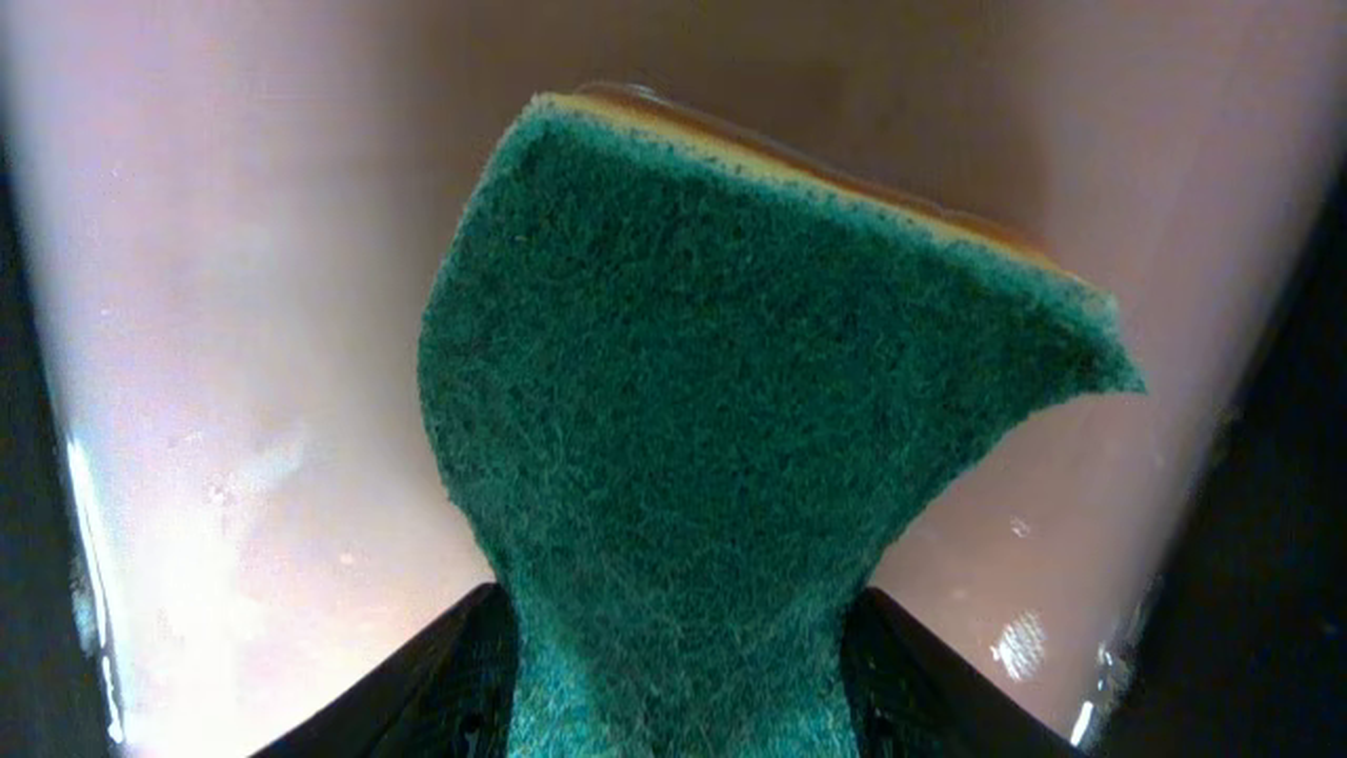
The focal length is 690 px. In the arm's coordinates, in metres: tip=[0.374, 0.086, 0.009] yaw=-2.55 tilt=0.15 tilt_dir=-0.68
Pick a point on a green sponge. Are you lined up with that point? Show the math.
Green sponge: at (741, 346)
Where the gripper would land: (672, 622)
Gap right in the image ≈ 0.007 m
Gap up in the image ≈ 0.043 m
Image right, in the arm's axes = (cos(yaw), sin(yaw)) = (cos(-2.55), sin(-2.55)) = (-0.830, -0.558)
Image up, in the arm's axes = (-sin(yaw), cos(yaw)) = (0.558, -0.830)
Move = gap right × image right + gap up × image up = 0.007 × (-0.830, -0.558) + 0.043 × (0.558, -0.830) = (0.018, -0.040) m
New position = tip + move = (0.374, 0.086) + (0.018, -0.040) = (0.392, 0.046) m
Distance to move = √(0.018² + (-0.040)²) = 0.044 m
Lined up (within 0.02 m)? 0.044 ≥ 0.02, so no
